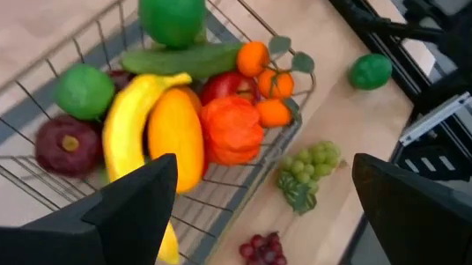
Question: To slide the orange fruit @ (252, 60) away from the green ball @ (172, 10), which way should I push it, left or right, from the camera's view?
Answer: Right

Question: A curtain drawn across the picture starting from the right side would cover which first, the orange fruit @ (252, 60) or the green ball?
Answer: The orange fruit

